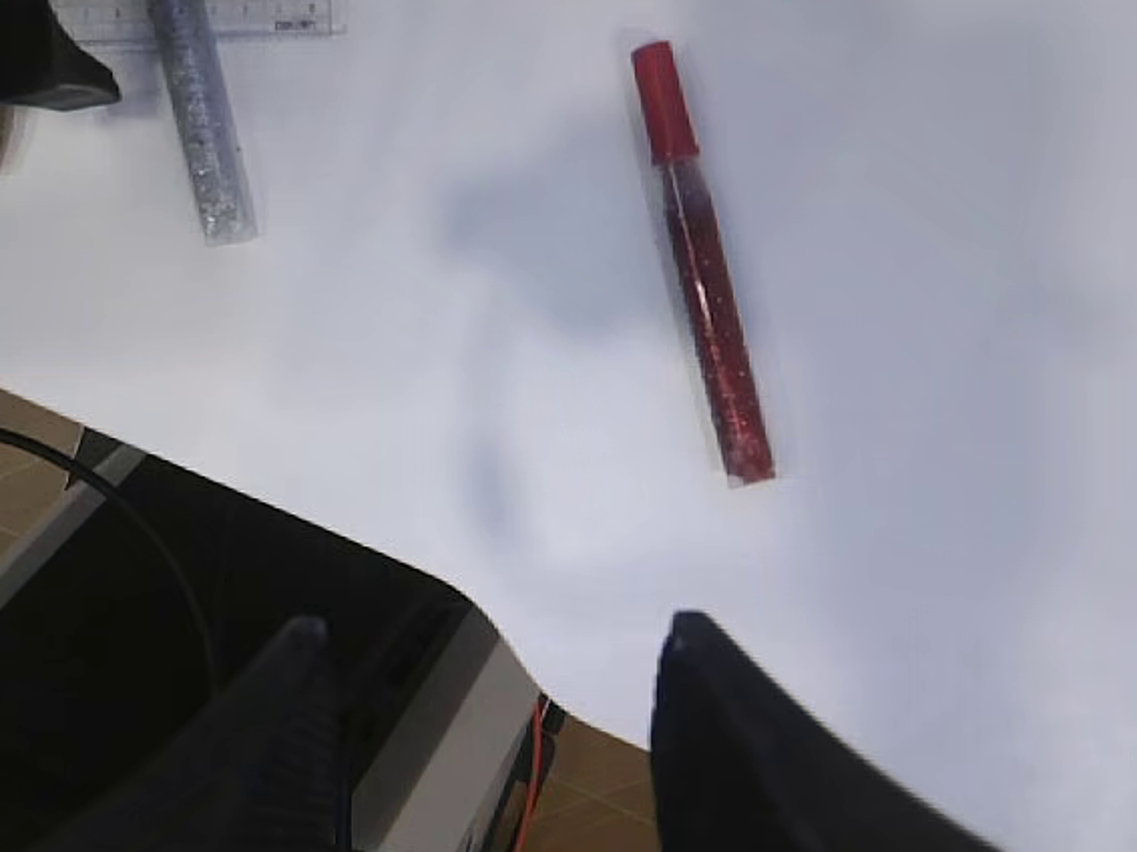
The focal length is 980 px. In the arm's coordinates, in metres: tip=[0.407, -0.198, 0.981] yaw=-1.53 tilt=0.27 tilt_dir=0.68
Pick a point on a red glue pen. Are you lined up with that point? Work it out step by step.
Red glue pen: pixel (706, 274)
Spot straight below the gripper: (575, 389)
Offset right in the picture ≈ 0.037 m
Offset up in the picture ≈ 0.036 m
Picture right, in the arm's axes = (cos(yaw), sin(yaw)) = (cos(-1.53), sin(-1.53)) = (0.041, -0.999)
Picture up, in the arm's axes = (-sin(yaw), cos(yaw)) = (0.999, 0.041)
Move = offset right × picture right + offset up × picture up = 0.037 × (0.041, -0.999) + 0.036 × (0.999, 0.041) = (0.037, -0.035) m
New position = tip + move = (0.407, -0.198) + (0.037, -0.035) = (0.444, -0.233) m
Distance to move = √(0.037² + (-0.035)²) = 0.051 m
Lined up (within 0.02 m)? 0.051 ≥ 0.02, so no
